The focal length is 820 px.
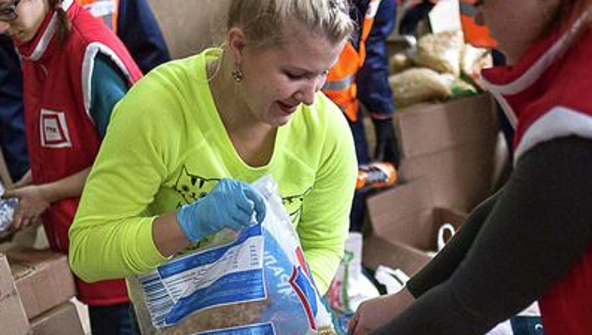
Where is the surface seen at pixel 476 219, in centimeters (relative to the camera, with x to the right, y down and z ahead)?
(26, 7, 117)

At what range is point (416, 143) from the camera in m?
2.90

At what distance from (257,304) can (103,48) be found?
0.70 metres

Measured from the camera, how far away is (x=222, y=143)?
1.35m

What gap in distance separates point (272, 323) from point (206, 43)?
194 cm

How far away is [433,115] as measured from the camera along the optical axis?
2898mm

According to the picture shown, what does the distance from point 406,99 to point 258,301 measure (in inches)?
70.8

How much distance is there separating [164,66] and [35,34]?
498 millimetres

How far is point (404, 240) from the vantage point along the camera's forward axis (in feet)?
9.65

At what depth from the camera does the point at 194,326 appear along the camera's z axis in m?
1.31

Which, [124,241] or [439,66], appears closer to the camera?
[124,241]

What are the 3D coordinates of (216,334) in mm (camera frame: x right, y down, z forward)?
(-124, 262, 1292)

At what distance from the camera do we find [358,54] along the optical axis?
100 inches

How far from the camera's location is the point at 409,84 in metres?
2.95

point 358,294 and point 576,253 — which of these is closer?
point 576,253

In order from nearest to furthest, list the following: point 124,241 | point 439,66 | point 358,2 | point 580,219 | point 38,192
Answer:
point 580,219 → point 124,241 → point 38,192 → point 358,2 → point 439,66

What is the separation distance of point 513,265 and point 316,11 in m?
0.55

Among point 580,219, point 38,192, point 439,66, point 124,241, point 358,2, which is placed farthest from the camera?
point 439,66

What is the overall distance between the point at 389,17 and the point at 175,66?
4.72ft

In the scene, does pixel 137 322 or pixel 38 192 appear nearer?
pixel 137 322

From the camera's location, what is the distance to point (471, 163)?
3.04m

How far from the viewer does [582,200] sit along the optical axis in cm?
82

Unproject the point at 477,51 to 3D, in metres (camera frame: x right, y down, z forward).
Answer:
(0.67, -0.43, 3.05)
